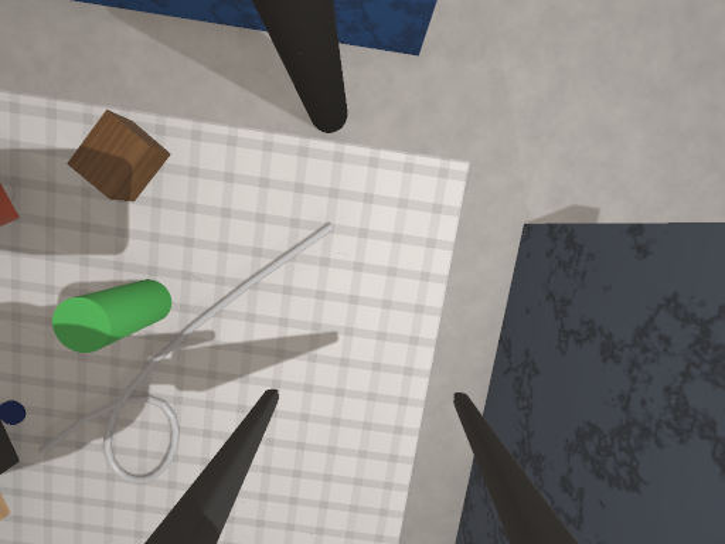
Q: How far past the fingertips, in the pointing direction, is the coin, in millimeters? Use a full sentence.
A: The remaining forward travel before the fingers are even with the coin is 88 millimeters.
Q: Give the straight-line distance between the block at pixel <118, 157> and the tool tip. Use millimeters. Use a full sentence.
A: The block at pixel <118, 157> is located 193 millimeters from the end effector's fingertips.
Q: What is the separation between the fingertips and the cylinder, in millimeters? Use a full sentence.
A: The distance separating the cylinder from the fingertips is 142 millimeters.
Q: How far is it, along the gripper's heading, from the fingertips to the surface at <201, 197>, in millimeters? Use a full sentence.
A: For the fingertips to be even with the surface at <201, 197>, the arm must advance 99 millimeters.
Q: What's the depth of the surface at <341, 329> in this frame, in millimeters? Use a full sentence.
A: Relative to the camera, the surface at <341, 329> sits at a depth of 227 millimeters.
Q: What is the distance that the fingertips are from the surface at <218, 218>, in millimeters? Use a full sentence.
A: The distance separating the surface at <218, 218> from the fingertips is 155 millimeters.
